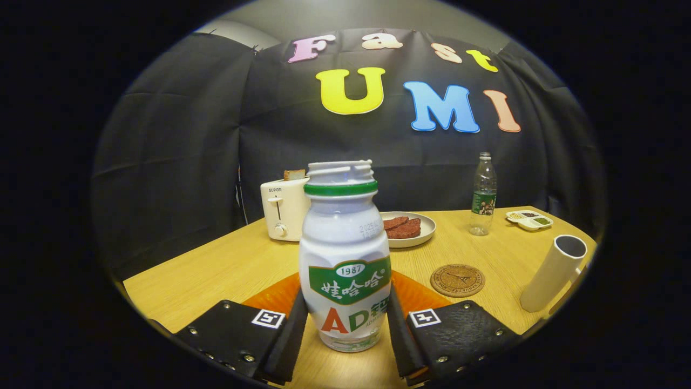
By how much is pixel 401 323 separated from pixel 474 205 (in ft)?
1.195

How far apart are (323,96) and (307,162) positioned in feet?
1.129

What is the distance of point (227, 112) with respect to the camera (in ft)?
2.093

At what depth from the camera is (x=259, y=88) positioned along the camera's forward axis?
0.647m

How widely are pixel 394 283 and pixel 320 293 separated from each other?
56 mm

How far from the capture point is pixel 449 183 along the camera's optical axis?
2.103 ft

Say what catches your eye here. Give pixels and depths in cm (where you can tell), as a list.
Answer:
- tall white cup (553, 272)
- round cork coaster (458, 280): 19.0 cm
- small divided dish (529, 220)
- pale plate (426, 229)
- wooden table (216, 269): 24.6 cm
- cream toaster (283, 208): 36.0 cm

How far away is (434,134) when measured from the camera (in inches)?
24.21

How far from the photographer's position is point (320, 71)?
600 mm

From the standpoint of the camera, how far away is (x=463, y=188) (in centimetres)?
63.6

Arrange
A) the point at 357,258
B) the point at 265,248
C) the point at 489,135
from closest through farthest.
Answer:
the point at 357,258 < the point at 265,248 < the point at 489,135

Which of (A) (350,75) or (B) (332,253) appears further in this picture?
(A) (350,75)

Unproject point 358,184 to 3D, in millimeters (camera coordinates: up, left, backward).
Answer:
(9, -4, -85)

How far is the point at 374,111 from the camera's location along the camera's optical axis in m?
0.625

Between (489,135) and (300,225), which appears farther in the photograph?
(489,135)

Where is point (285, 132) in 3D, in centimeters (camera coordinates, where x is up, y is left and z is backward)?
(34.6, 28.7, -68.3)

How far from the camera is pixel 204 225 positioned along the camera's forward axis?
66.2 cm
